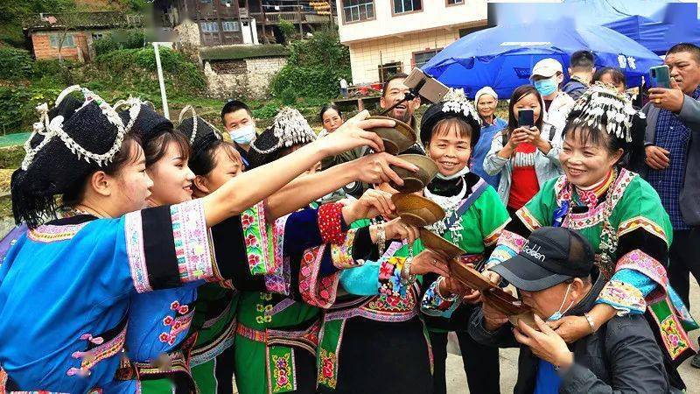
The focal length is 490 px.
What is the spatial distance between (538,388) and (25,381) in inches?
76.4

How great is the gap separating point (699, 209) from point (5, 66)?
3279 centimetres

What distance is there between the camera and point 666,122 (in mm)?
3557

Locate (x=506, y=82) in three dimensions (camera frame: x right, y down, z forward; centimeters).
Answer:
(293, -215, 927)

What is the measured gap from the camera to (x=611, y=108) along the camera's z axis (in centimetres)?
220

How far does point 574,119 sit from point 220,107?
28.9 m

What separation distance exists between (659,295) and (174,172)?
81.7 inches

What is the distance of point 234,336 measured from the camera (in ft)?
8.64

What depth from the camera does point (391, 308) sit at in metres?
2.44

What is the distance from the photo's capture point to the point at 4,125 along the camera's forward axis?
76.0 ft

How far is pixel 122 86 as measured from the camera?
30.4 meters

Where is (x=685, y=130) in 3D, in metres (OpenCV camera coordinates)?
(2.34, -0.47, 3.43)

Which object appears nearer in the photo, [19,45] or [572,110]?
[572,110]

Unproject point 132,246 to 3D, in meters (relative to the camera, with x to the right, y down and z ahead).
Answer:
(-0.60, 0.14, 1.36)

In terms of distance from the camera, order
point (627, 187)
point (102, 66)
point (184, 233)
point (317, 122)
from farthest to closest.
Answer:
point (102, 66)
point (317, 122)
point (627, 187)
point (184, 233)

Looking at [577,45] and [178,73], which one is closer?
[577,45]

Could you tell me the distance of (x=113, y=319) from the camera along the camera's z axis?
1512 mm

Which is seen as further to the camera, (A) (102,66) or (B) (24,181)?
(A) (102,66)

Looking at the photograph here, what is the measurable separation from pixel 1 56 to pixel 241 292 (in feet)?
105

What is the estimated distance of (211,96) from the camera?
105 feet

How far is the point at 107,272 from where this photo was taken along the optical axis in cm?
138

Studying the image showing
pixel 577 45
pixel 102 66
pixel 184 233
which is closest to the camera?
pixel 184 233

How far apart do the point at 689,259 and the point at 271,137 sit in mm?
3021
